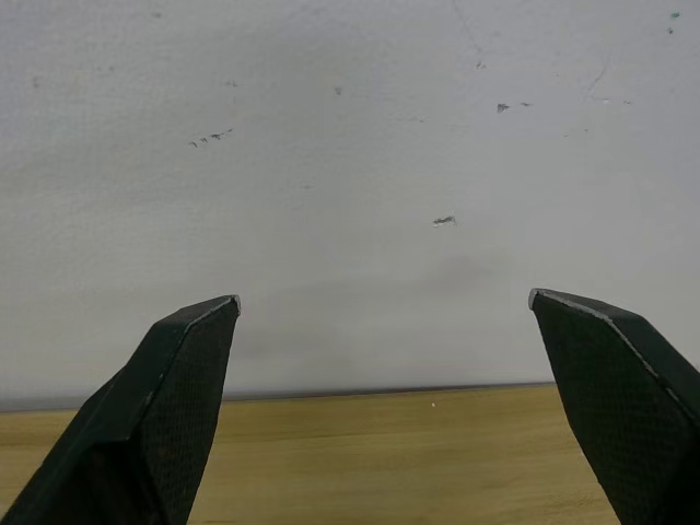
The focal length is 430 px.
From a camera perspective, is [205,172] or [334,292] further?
[334,292]

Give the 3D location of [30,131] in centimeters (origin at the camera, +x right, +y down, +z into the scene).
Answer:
(-8.6, -3.5, 11.4)

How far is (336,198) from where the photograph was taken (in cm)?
13.6

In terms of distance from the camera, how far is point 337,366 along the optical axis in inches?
7.33

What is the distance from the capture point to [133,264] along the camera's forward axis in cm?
14.2

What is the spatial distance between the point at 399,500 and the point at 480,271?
94 mm

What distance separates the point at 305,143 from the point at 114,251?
0.236 feet

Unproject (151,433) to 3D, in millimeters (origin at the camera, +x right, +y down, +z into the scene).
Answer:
(-28, 25, 61)

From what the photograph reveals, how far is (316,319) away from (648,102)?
0.130 m

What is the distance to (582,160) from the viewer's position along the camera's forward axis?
13.6 cm

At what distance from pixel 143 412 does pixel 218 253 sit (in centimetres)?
8.7

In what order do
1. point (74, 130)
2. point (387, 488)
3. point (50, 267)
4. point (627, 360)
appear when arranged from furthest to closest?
point (387, 488) → point (50, 267) → point (74, 130) → point (627, 360)

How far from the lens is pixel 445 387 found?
205 mm

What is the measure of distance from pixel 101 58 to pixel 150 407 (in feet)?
0.295

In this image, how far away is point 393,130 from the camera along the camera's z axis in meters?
0.125

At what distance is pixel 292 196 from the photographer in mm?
135

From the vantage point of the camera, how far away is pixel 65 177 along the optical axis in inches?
4.85

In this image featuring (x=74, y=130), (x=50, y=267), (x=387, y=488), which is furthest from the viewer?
(x=387, y=488)

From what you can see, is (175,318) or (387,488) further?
(387,488)

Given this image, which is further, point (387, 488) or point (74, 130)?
point (387, 488)

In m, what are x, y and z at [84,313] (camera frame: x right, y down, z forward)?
(-0.095, 0.019, 0.153)

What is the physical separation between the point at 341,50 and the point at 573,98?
0.070 m

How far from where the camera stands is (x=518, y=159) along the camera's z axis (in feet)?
0.439
